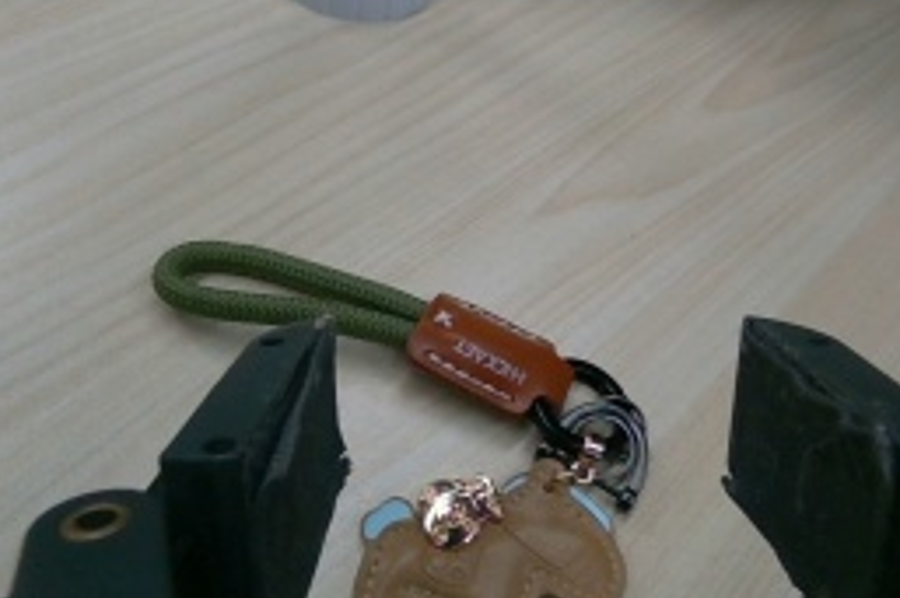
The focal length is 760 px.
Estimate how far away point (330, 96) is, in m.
0.237
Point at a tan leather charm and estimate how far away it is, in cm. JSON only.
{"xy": [541, 554], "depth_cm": 16.2}
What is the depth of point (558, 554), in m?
0.162
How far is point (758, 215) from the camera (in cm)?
24.0
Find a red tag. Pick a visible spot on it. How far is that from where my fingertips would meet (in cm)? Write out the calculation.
Where the fingertips would meet: pixel (540, 369), depth ~ 11.4 cm
Red tag: pixel (474, 347), depth ~ 17.9 cm
Forward = object depth - fingertip depth = 17.9 - 11.4 = 6.5 cm
Right of the fingertips ~ -1.0 cm
Down from the fingertips ~ -0.1 cm
Distance = sqrt(forward**2 + right**2 + down**2) = sqrt(6.5**2 + (-1.0)**2 + (-0.1)**2) = 6.6 cm
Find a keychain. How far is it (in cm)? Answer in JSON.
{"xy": [485, 547], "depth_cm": 16.2}
